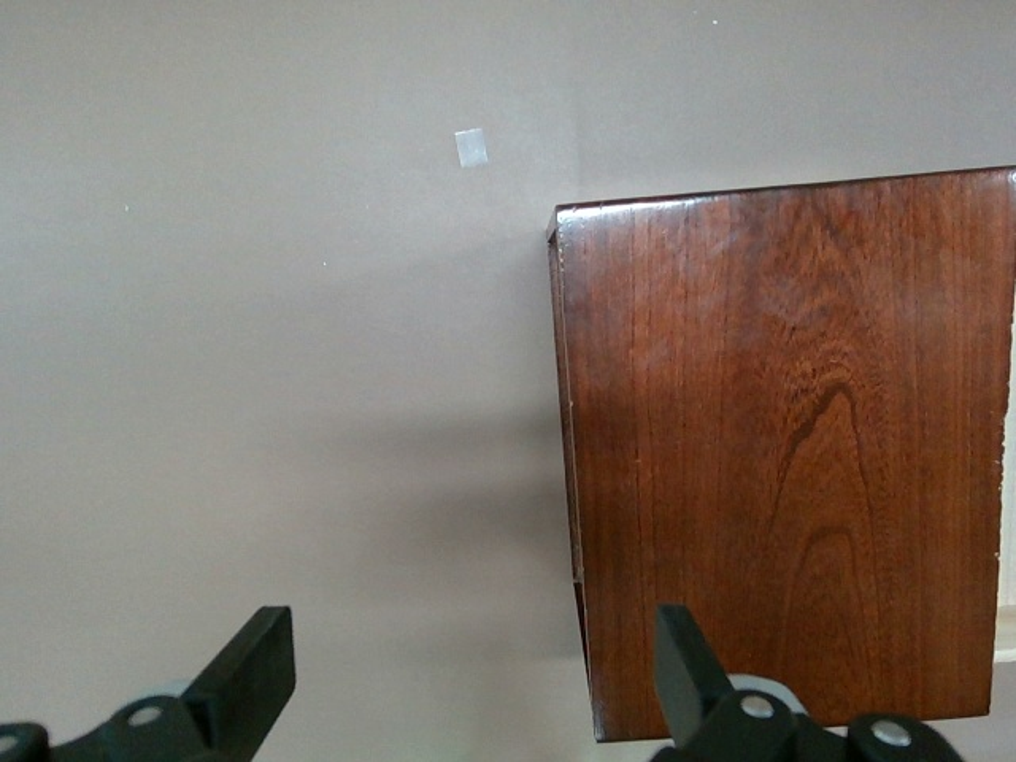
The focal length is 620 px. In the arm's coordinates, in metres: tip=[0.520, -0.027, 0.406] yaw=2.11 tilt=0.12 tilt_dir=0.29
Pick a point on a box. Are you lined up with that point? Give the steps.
Box: at (796, 445)
Going straight down, the gripper lands at: (515, 363)
Offset right in the image ~ 0.172 m
Offset up in the image ~ -0.016 m
Image right, in the arm's axes = (cos(yaw), sin(yaw)) = (cos(2.11), sin(2.11)) = (-0.513, 0.858)
Image up, in the arm's axes = (-sin(yaw), cos(yaw)) = (-0.858, -0.513)
Move = offset right * image right + offset up * image up = 0.172 * (-0.513, 0.858) + (-0.016) * (-0.858, -0.513) = (-0.075, 0.156) m
New position = tip + move = (0.520, -0.027) + (-0.075, 0.156) = (0.445, 0.129) m
Distance to move = sqrt((-0.075)**2 + 0.156**2) = 0.173 m
Lined up (within 0.02 m)? 0.173 >= 0.02, so no
